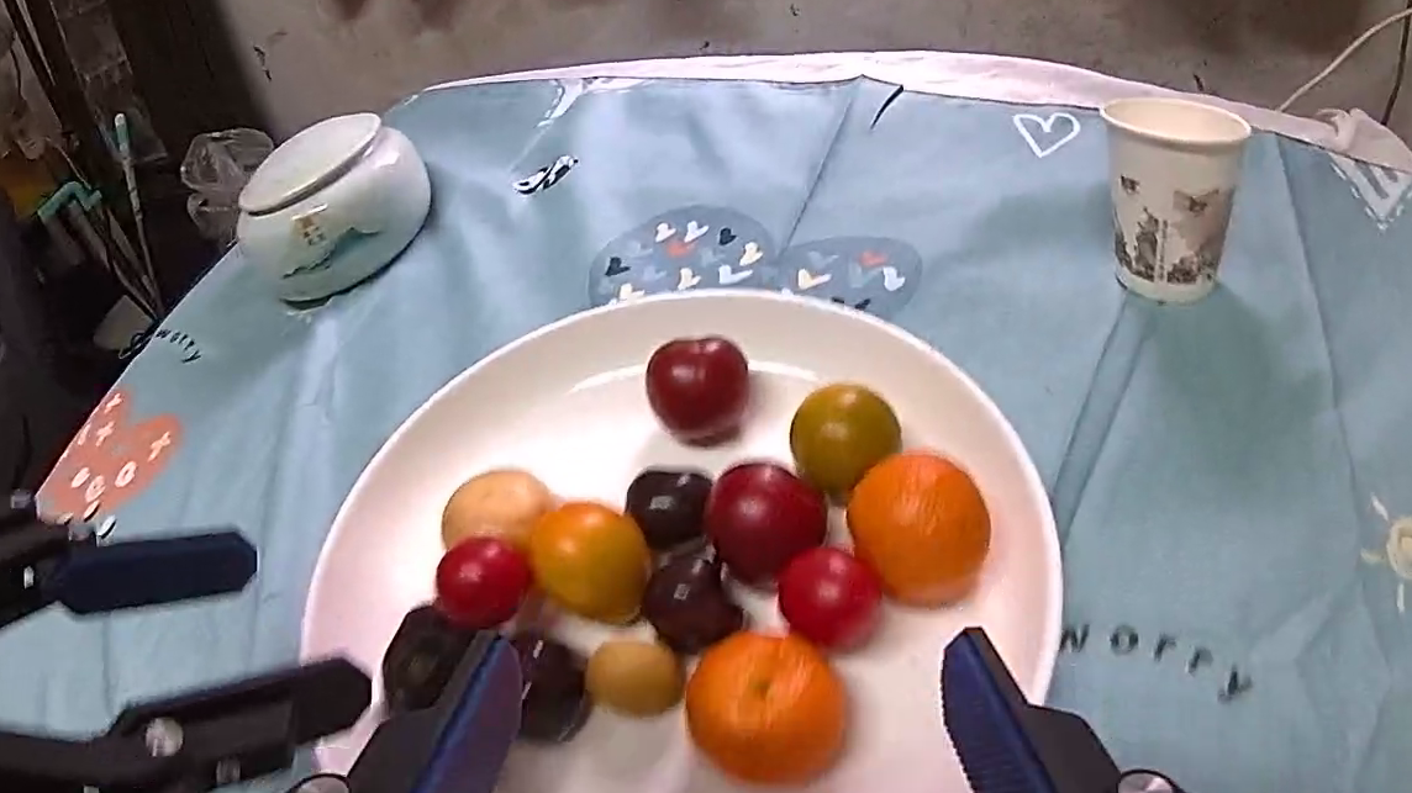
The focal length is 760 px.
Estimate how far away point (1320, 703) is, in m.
0.180
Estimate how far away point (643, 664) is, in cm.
21.7
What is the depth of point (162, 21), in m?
0.987
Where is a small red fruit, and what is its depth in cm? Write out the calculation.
Position in the image: (830, 597)
Edges: (792, 560), (868, 636)
Apparent size = sqrt((868 - 792)**2 + (636 - 560)**2) = 107 px
Physical size ~ 3.2 cm
Depth = focal length * physical size / apparent size = 760 * 3.2 / 107 = 22.7 cm
